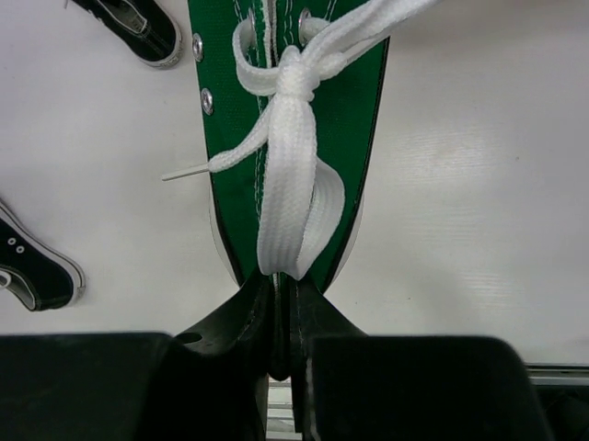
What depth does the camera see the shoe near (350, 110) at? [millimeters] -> Approximately 149 mm.
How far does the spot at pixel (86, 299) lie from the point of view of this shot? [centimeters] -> 50.4 cm or so.
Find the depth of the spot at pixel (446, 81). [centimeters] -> 41.8 cm or so.
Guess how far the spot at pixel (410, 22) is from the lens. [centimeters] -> 42.0 cm from the camera.
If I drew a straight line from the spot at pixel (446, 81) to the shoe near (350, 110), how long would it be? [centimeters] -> Just about 33.1 cm.
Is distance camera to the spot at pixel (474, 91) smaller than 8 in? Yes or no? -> No
